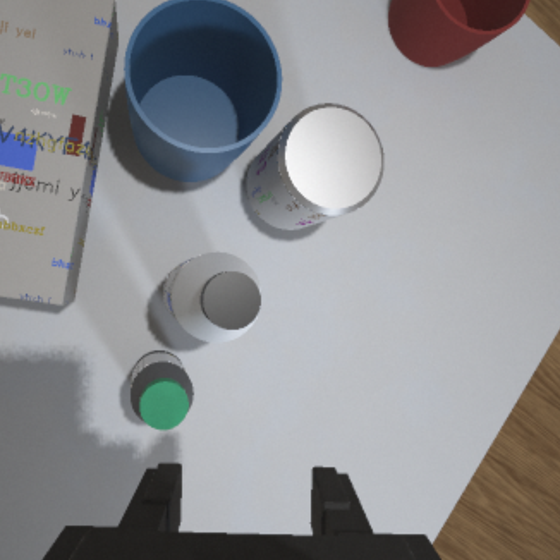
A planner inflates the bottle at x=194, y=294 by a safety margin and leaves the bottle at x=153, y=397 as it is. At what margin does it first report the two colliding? 2.6 cm
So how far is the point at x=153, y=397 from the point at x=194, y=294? 7.9 cm
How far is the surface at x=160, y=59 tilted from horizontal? 88 degrees
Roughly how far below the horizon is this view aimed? 75 degrees
